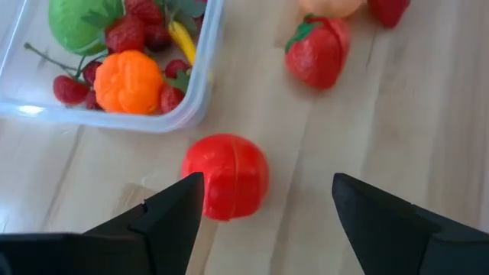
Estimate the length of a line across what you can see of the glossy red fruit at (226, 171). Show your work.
True size ≈ 5.5 cm
Edges: (207, 137), (250, 214)
Size in pixels = √((250 - 207)² + (214 - 137)²) = 88 px
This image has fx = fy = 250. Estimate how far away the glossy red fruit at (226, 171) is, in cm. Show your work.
Depth = focal length · true size / size in pixels = 250 · 5.5 / 88 = 15.6 cm
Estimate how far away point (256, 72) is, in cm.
20.6
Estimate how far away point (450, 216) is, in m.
0.167
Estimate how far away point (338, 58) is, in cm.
16.6
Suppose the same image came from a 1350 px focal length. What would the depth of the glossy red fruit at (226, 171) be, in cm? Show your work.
Depth = focal length · true size / size in pixels = 1350 · 5.5 / 88 = 84.4 cm
